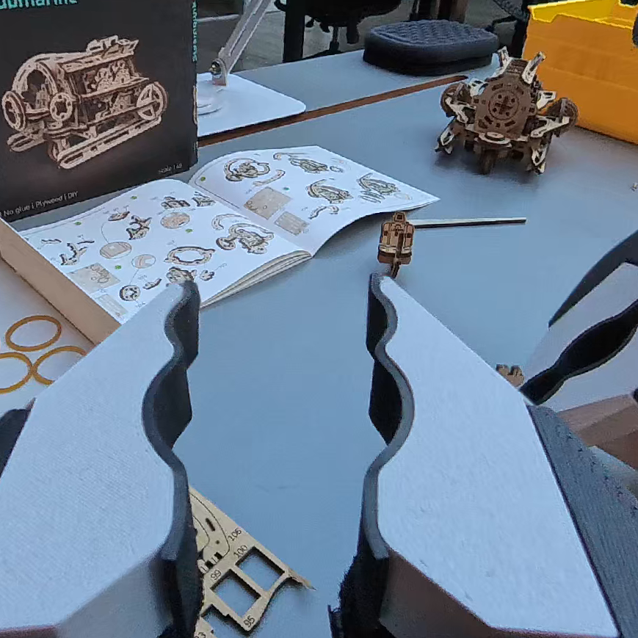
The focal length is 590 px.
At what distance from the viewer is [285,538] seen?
0.23 m

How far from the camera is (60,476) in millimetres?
79

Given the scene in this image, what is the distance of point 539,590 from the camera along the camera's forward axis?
0.07 meters

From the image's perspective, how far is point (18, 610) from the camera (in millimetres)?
62

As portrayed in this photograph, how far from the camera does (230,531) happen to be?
0.22 m

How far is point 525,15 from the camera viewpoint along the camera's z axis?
3.76 meters

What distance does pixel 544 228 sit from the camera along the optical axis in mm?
464

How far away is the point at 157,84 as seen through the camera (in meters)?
0.43
